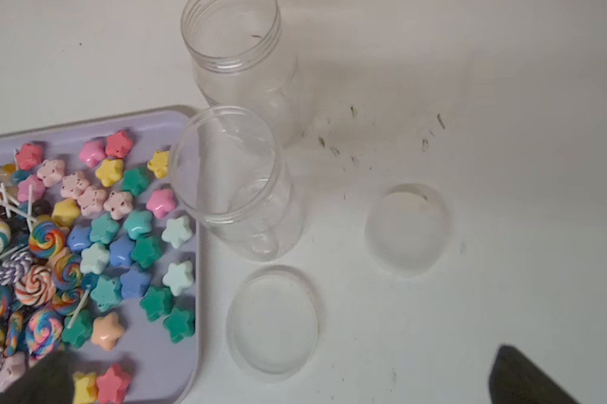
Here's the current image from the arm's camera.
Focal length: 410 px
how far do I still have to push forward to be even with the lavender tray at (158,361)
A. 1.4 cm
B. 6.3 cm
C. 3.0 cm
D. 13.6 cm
D
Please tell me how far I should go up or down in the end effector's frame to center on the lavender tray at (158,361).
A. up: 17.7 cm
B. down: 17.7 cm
B
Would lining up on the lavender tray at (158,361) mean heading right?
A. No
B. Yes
A
